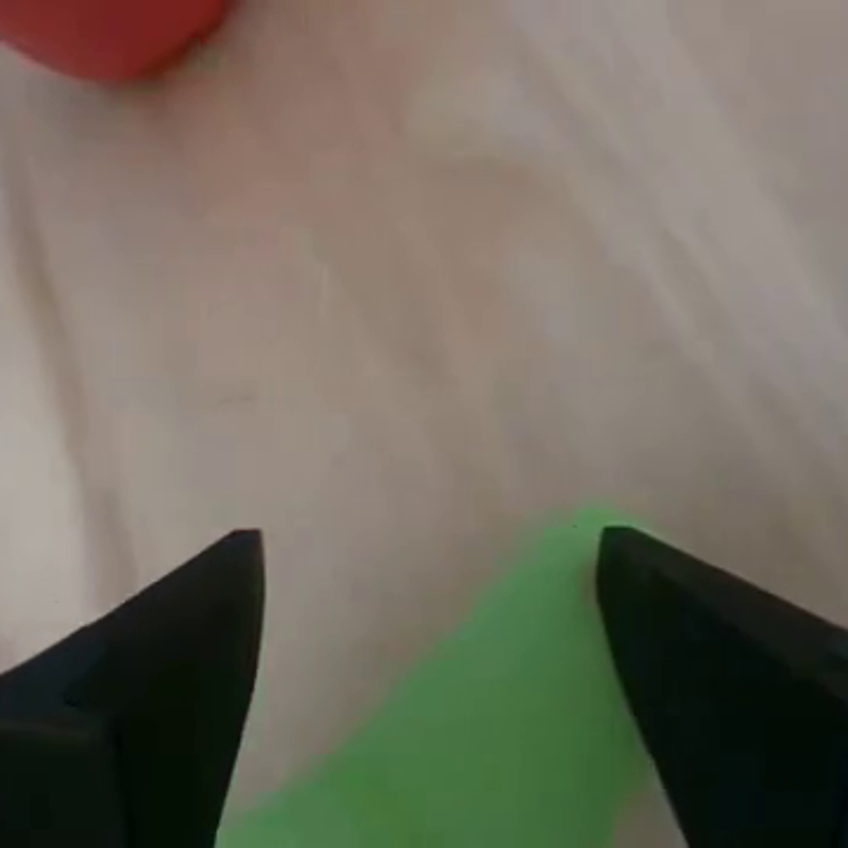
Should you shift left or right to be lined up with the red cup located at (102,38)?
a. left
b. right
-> a
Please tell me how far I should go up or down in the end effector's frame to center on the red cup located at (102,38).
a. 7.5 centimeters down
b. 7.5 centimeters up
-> b
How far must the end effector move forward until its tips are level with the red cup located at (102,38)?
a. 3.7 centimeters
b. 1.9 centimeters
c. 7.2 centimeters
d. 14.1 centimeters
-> c
